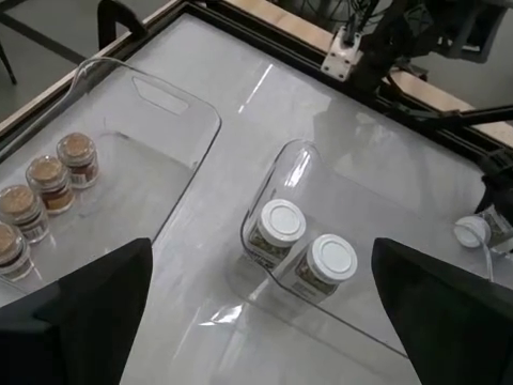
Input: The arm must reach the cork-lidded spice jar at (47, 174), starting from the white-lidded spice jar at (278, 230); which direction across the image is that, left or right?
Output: left
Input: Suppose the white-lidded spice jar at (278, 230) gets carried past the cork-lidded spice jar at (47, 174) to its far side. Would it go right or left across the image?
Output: left
